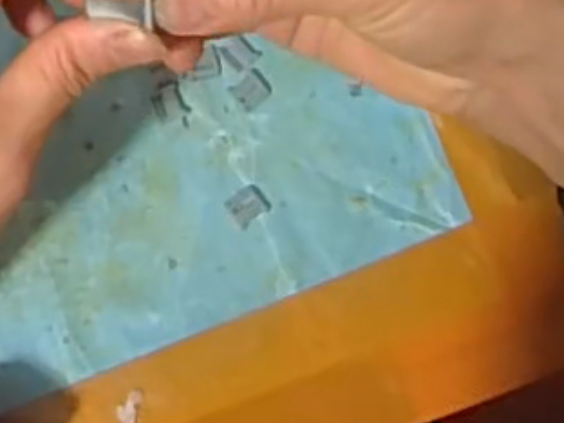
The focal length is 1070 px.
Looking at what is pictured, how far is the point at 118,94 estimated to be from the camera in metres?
0.388

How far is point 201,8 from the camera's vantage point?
0.290 m

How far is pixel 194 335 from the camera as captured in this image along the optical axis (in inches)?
14.84

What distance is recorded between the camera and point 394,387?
1.254 feet

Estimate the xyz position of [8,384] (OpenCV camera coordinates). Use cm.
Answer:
(-9.3, 5.9, 36.6)

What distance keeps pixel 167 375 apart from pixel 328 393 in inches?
2.18

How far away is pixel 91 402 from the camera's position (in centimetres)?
36.8

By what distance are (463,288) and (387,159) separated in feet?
0.174

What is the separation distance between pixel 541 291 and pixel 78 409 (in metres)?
0.169

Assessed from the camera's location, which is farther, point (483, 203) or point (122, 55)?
point (483, 203)

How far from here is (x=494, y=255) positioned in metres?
0.395

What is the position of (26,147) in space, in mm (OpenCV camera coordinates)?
(-68, -17, 281)

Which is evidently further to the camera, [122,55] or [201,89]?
[201,89]

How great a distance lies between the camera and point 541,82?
1.068 ft

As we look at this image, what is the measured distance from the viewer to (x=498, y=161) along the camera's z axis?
0.399 m

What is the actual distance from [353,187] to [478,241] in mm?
48

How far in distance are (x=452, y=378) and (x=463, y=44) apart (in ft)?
0.428

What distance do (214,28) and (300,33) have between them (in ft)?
0.183

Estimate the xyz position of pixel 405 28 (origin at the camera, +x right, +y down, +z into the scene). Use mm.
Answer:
(35, -52, 304)

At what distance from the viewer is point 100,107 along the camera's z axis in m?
0.386
